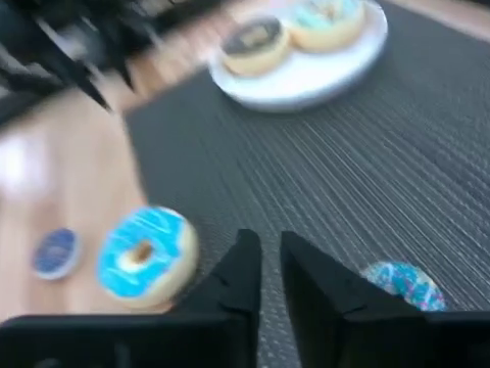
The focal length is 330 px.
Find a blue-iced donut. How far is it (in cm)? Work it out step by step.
Position in the image: (149, 254)
Edges: (112, 294), (186, 220)
Apparent size = sqrt((186 - 112)^2 + (294 - 220)^2) = 105 px
Actual size ≈ 7.7 cm
Distance = focal length * actual size / apparent size = 330 * 7.7 / 105 = 24.2 cm
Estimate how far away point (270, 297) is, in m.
0.23
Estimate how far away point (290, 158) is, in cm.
30.2
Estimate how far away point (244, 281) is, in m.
0.07
